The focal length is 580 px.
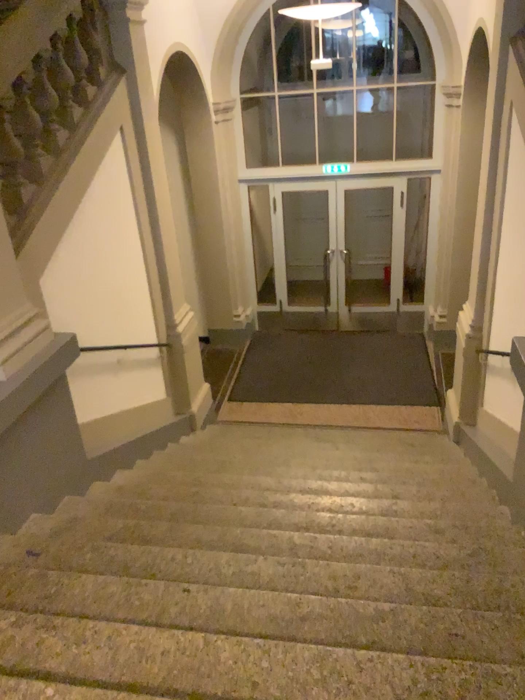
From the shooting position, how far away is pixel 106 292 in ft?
14.6

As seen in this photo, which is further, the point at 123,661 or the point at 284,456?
the point at 284,456

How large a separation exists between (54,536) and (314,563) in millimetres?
1328

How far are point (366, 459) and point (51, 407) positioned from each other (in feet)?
8.24

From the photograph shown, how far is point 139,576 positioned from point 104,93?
363 cm

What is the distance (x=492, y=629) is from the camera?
2.05 m

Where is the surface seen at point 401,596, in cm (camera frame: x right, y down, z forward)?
(56, 100, 231)

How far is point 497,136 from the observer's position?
4441 millimetres

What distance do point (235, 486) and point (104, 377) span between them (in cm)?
134

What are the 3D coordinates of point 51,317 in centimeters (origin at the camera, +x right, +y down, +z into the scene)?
(-132, -16, 369)

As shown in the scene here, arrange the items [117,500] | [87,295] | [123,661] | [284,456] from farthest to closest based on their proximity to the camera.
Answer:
[284,456], [87,295], [117,500], [123,661]

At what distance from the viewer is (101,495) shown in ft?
12.2

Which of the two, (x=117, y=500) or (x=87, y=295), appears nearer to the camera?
(x=117, y=500)

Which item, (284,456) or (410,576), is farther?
(284,456)

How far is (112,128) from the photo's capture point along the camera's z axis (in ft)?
14.9

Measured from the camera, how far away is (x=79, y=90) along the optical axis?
4.23m

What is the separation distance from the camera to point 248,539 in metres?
2.97

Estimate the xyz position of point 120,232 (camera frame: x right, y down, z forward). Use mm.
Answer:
(-1124, -876, 4660)

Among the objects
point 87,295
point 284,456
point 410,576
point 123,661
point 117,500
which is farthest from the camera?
point 284,456

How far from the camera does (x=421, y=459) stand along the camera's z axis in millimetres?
4719

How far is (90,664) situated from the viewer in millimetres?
1840

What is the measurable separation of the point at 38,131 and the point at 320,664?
3446 millimetres

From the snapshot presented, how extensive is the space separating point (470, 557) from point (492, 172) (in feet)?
10.2
